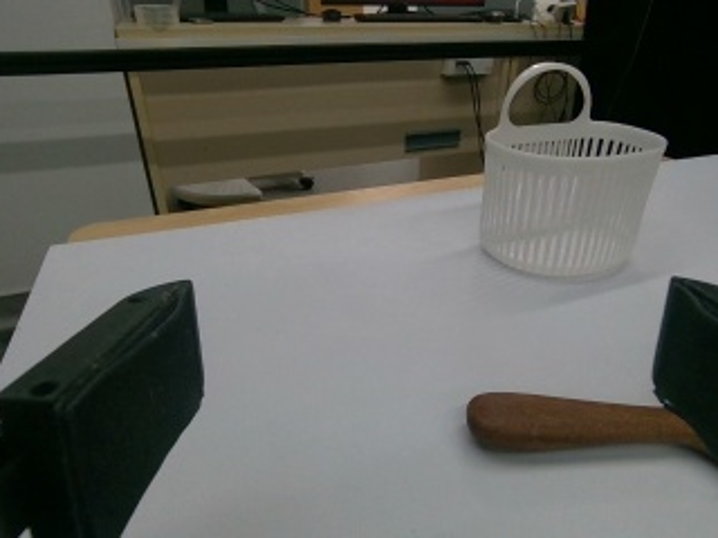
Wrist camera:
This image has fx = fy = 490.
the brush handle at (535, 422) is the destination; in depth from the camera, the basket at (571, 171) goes closer
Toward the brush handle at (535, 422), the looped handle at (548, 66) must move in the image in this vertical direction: down.
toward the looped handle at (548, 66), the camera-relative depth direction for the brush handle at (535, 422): farther
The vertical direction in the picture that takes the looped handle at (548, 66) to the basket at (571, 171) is down.
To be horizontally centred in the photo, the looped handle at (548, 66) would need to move left.
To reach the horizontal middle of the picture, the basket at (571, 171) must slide left.
